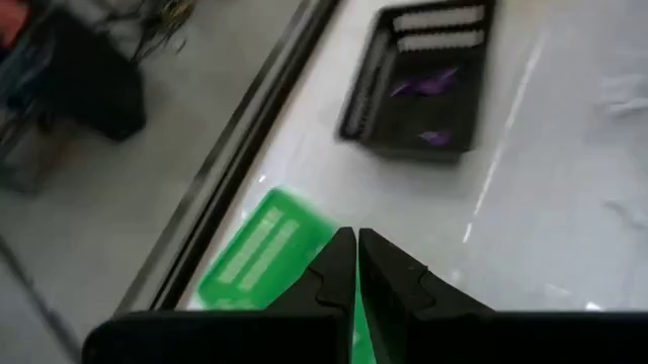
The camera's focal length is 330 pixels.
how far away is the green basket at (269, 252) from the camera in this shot 0.3 m
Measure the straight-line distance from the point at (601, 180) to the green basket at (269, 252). 0.3 m
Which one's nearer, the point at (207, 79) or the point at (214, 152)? the point at (214, 152)
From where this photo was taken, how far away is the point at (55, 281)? 1.8 m
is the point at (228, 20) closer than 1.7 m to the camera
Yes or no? no
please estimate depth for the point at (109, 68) 2.1 m
